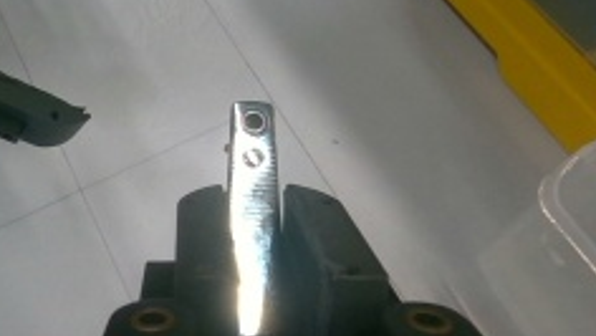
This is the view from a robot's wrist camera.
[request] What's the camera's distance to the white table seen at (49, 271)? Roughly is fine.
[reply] ~202 millimetres
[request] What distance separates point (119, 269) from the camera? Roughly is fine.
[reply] ~206 millimetres
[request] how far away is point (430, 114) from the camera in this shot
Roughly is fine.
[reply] ~252 millimetres
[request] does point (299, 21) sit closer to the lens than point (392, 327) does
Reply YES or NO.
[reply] NO
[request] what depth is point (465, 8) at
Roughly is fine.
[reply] ~261 millimetres
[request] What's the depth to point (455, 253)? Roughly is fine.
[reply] ~224 millimetres
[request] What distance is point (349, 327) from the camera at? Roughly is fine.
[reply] ~74 millimetres
